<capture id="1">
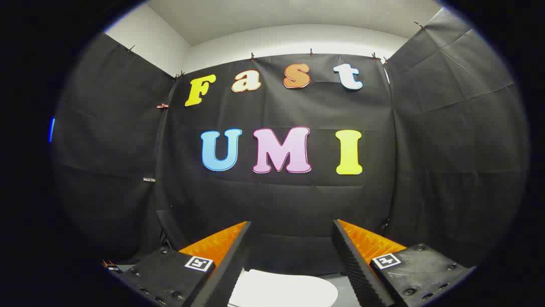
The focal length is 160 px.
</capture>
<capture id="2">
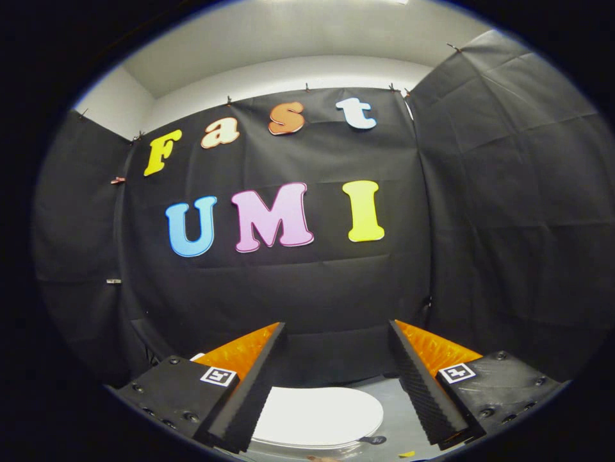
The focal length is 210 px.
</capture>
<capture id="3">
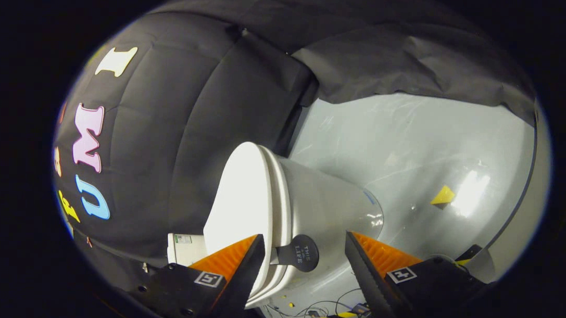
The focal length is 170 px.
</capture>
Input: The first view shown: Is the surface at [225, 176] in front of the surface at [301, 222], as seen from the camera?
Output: no
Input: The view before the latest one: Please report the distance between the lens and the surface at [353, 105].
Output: Roughly 93.6 centimetres.
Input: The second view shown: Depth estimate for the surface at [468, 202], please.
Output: Around 60.9 centimetres.
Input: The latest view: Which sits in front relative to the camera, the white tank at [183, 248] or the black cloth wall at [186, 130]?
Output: The white tank, I think.
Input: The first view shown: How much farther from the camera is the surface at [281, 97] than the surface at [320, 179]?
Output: Looks like 14.8 centimetres.
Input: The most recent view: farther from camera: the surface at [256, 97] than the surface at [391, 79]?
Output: yes
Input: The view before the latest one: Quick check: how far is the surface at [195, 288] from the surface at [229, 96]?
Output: Around 140.2 centimetres, point to point.
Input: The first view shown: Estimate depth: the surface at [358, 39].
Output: 99.3 centimetres, roughly.
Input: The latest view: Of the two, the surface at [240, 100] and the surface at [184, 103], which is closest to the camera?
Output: It looks like the surface at [184, 103] is nearer.
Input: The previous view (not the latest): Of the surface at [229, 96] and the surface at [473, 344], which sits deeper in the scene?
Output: The surface at [229, 96] is further.
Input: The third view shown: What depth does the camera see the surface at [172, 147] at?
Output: Its depth is about 65.0 centimetres.
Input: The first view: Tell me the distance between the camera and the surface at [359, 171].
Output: Somewhere near 83.9 centimetres.
